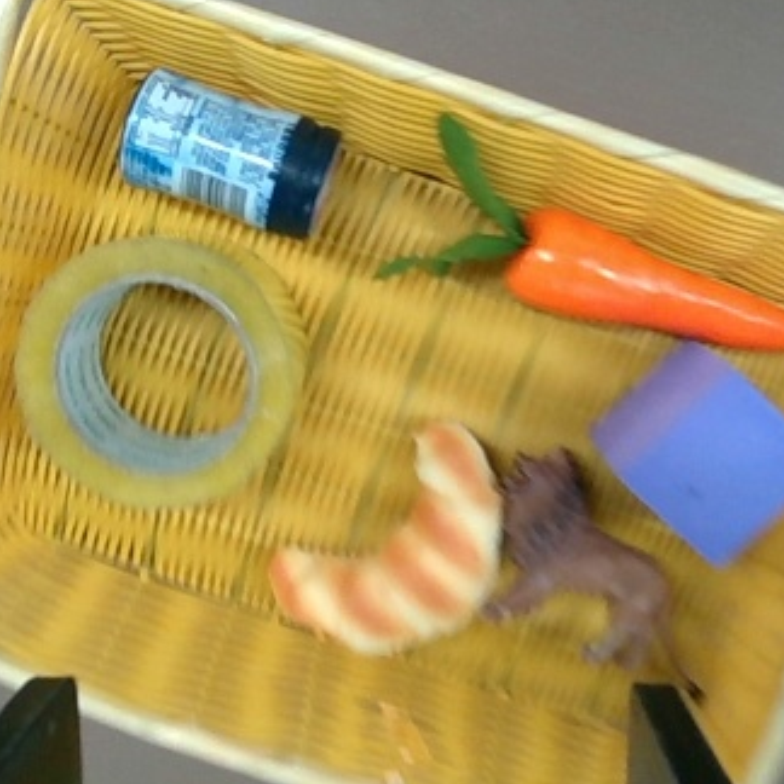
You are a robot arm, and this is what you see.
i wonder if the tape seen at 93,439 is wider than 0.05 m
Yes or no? Yes.
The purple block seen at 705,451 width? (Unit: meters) 0.076 m.
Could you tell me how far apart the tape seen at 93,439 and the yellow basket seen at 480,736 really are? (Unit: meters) 0.219 m.
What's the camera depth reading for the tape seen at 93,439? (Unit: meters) 0.387 m.
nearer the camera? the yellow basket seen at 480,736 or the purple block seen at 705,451 The purple block.
